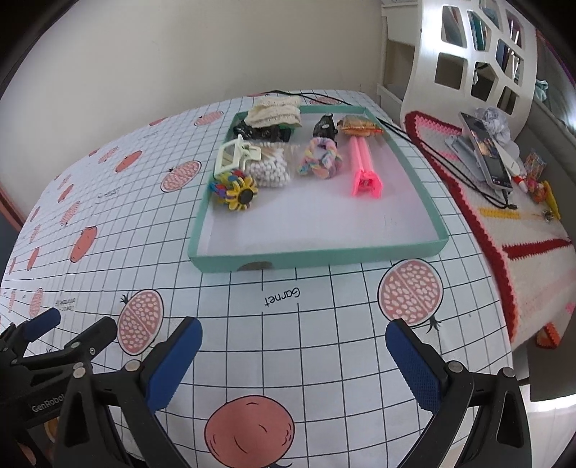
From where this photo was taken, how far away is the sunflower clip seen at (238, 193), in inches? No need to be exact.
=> 8 inches
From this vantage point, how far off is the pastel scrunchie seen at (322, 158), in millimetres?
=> 230 millimetres
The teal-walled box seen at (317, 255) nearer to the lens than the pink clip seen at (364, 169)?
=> yes
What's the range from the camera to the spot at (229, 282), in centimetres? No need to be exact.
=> 19 centimetres
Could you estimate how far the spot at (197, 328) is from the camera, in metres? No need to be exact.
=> 0.10 metres
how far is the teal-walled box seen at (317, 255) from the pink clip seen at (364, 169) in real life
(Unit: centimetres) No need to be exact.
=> 12 centimetres
